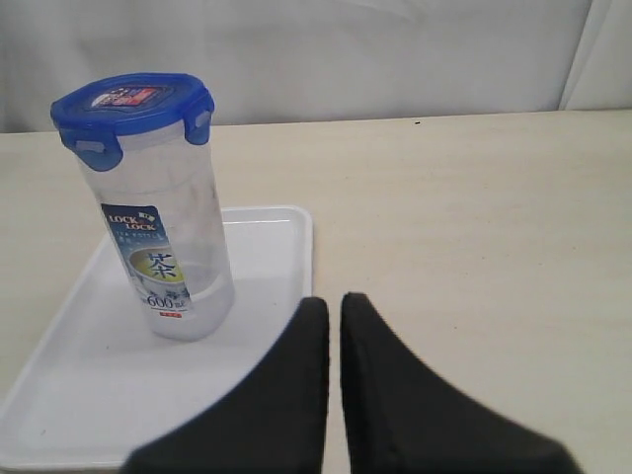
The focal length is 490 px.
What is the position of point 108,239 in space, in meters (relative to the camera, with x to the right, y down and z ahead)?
(-0.203, 0.021, 0.482)

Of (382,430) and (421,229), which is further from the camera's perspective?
(421,229)

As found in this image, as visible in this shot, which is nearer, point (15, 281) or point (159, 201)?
point (159, 201)

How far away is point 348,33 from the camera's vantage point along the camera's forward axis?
2.165 feet

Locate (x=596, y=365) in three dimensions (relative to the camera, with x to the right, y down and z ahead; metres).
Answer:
(0.195, 0.102, 0.340)

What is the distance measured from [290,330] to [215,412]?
30 mm

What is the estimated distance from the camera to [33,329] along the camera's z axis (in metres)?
0.395

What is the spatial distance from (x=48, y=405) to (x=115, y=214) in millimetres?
145

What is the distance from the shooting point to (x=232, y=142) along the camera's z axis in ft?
2.208

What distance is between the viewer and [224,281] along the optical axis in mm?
384

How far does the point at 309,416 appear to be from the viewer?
65 mm

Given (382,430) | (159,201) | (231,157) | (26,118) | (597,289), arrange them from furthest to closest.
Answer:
(26,118)
(231,157)
(597,289)
(159,201)
(382,430)

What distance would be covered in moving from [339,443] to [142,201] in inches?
7.60

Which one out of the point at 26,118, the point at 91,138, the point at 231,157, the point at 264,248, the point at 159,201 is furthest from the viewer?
the point at 26,118

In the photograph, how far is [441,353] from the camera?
13.99 inches

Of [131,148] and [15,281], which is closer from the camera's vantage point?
[131,148]

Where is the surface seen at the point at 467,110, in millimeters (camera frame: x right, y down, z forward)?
(223, -158, 713)

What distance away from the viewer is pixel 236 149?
654 millimetres

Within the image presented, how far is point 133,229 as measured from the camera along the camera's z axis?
313mm

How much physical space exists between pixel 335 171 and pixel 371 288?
0.211 metres

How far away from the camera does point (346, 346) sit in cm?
9.9

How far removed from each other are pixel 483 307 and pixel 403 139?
31.7 centimetres

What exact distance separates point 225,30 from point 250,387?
2.179 feet
